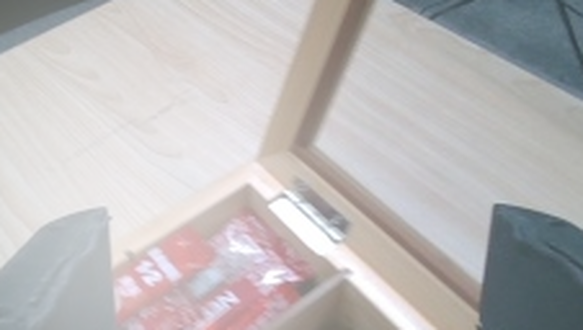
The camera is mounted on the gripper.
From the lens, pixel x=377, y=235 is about 24.3 cm away.
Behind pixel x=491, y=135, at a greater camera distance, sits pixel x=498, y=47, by 111.5 cm.
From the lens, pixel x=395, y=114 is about 41.3 cm away.
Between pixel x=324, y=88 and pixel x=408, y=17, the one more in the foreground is pixel x=324, y=88.
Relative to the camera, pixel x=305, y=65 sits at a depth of 25.8 cm.
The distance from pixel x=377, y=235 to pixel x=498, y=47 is 140.6 cm.
